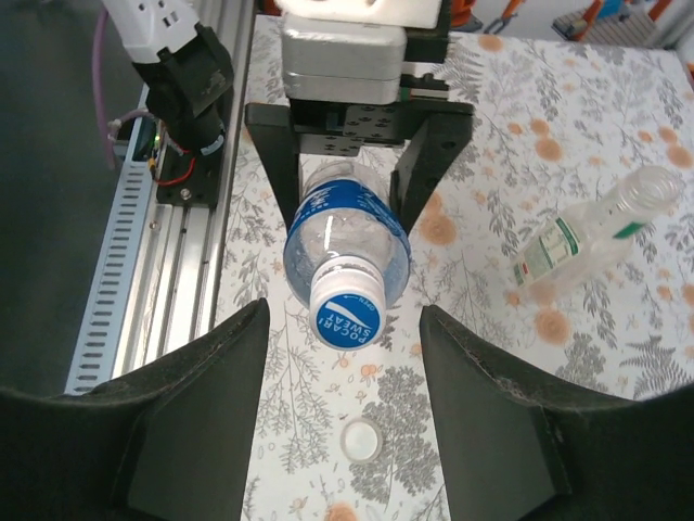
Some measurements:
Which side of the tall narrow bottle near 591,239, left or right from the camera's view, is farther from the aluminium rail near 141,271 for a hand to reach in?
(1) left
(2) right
2
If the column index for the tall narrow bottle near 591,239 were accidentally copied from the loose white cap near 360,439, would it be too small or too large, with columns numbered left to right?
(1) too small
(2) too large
1
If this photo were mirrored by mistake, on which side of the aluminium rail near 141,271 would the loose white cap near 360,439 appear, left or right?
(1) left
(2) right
1
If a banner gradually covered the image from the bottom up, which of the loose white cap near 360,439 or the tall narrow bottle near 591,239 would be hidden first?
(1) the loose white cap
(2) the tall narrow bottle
1
